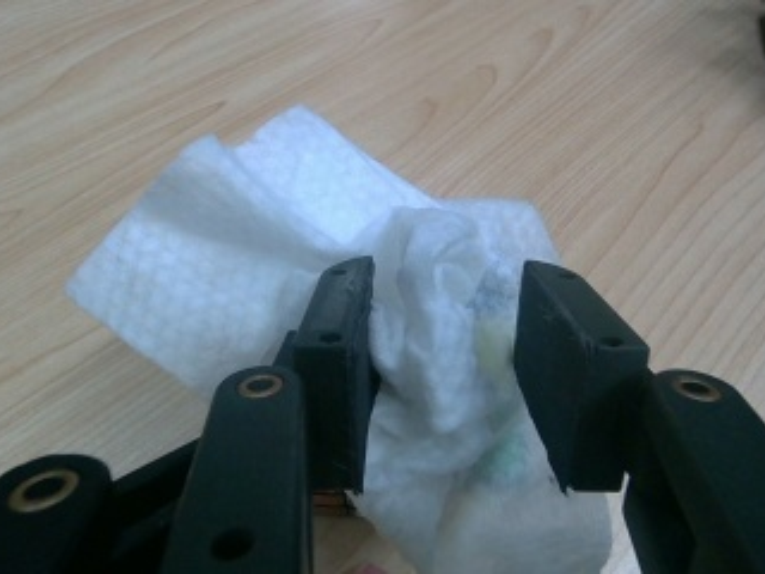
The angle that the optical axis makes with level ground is 59 deg.
